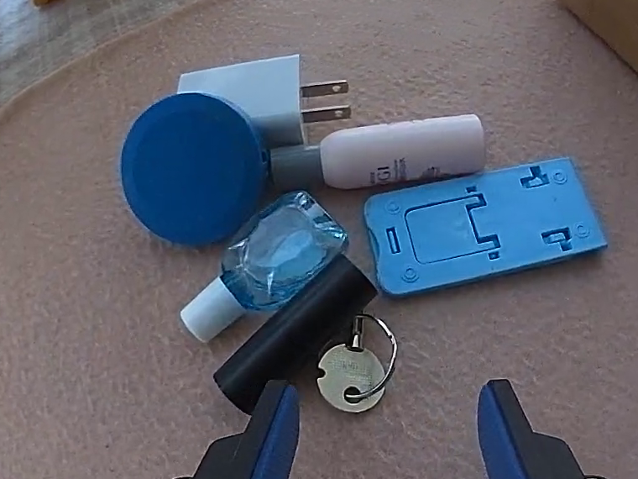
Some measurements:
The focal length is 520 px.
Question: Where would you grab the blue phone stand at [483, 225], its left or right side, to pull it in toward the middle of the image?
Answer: left

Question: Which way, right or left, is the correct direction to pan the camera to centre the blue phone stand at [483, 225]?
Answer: right

